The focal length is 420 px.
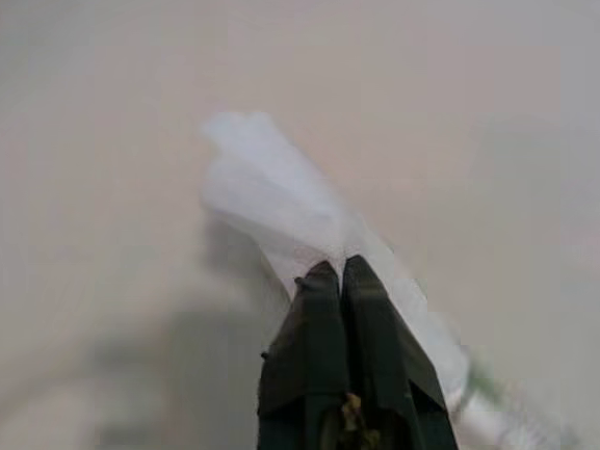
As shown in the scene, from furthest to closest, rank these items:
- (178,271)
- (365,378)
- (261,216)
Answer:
(178,271) → (261,216) → (365,378)

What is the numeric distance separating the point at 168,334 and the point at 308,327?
11.6 centimetres

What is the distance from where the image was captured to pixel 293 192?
0.136m

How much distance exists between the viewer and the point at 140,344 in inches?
6.66

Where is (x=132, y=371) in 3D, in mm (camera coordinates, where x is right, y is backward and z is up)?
(-65, -163, -57)

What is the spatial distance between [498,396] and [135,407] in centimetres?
13.4

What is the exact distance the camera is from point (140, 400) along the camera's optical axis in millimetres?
157

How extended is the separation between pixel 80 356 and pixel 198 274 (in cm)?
5.5

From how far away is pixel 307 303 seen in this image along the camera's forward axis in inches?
3.07

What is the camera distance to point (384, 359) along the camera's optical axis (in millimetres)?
69

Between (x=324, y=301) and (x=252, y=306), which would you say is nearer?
(x=324, y=301)

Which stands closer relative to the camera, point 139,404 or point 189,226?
point 139,404

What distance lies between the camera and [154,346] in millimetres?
169

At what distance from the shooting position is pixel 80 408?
15.6 centimetres

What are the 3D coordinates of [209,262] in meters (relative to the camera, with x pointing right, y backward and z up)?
(-0.040, -0.187, -0.016)

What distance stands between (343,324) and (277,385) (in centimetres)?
1.7

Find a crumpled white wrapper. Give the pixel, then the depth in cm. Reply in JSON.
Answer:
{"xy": [294, 202], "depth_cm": 13.2}

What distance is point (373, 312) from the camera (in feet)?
0.251
